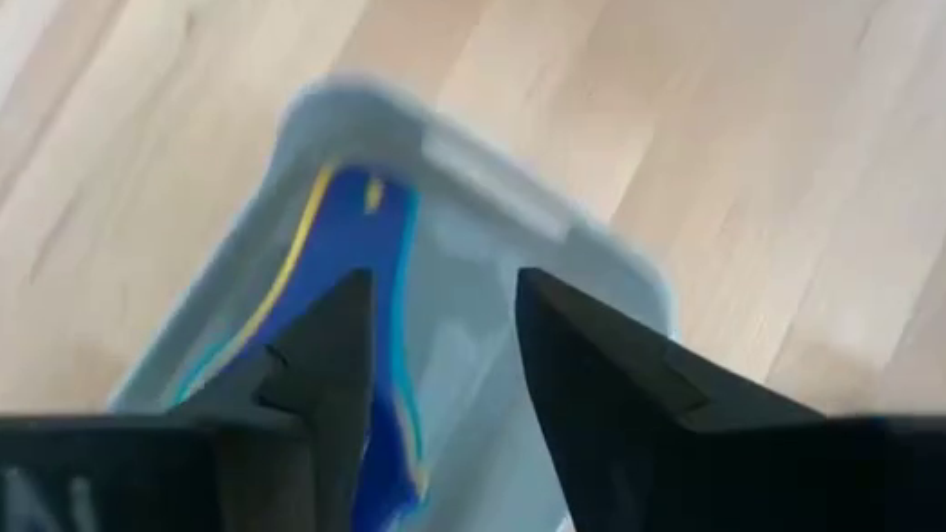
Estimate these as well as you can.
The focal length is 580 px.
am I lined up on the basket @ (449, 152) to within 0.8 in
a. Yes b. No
a. Yes

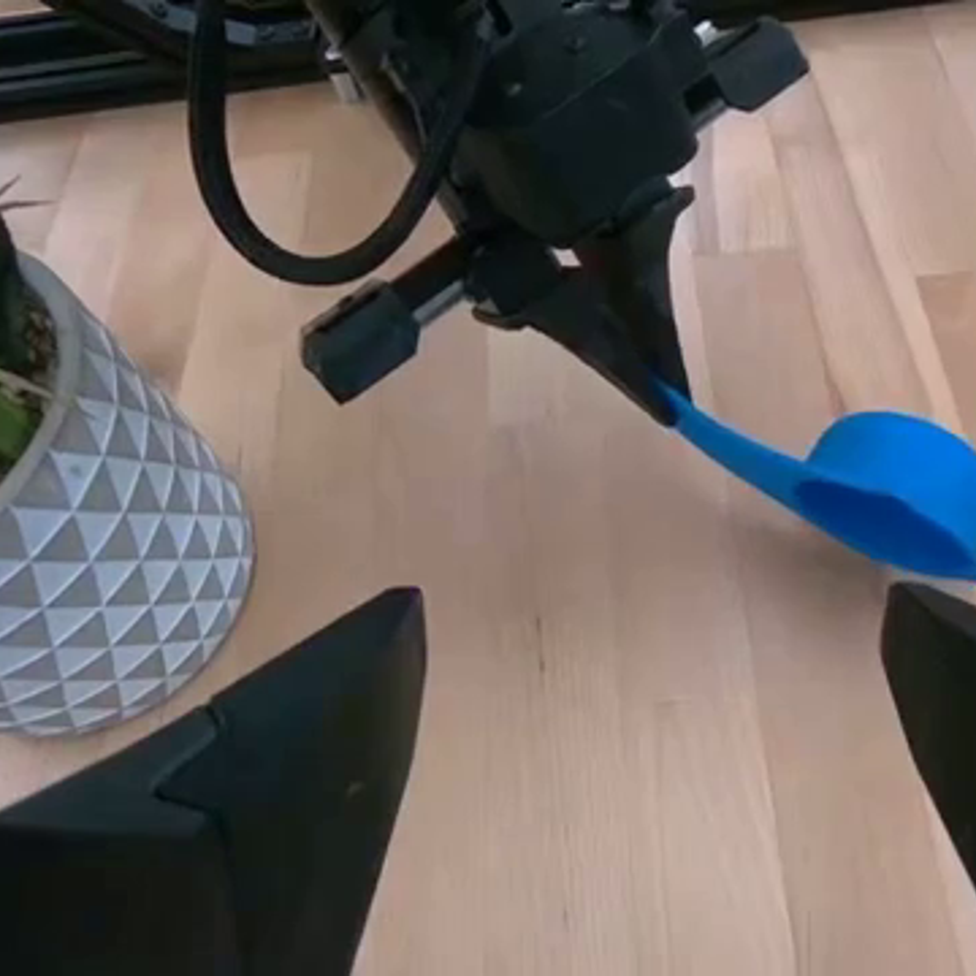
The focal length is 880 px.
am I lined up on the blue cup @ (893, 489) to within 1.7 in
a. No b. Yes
a. No

